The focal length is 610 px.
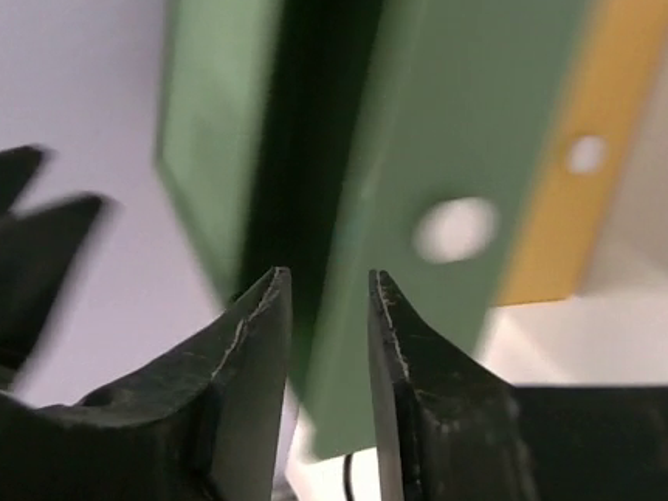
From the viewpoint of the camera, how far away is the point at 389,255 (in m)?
0.194

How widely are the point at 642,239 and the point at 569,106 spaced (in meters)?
0.086

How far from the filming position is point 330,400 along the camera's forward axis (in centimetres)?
21.4

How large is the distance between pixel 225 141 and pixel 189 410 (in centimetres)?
23.5

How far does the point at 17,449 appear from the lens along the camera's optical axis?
0.129ft

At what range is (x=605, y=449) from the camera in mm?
32

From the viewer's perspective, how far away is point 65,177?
19.49 inches

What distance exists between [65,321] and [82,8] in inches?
11.11

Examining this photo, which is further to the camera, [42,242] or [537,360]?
[537,360]

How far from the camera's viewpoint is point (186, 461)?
0.065 m

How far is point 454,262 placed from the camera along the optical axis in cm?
20.5

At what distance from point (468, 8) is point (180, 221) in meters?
0.249

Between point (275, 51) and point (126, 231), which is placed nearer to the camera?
point (275, 51)

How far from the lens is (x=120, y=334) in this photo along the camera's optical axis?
0.596 metres

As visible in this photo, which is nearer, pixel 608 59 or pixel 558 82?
pixel 558 82

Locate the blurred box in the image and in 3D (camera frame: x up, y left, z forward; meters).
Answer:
[447,118], at (0.039, -0.034, 0.179)

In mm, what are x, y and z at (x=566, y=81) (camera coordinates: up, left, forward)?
(53, -74, 187)

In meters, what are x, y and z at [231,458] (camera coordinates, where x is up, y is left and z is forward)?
(-0.028, 0.014, 0.085)
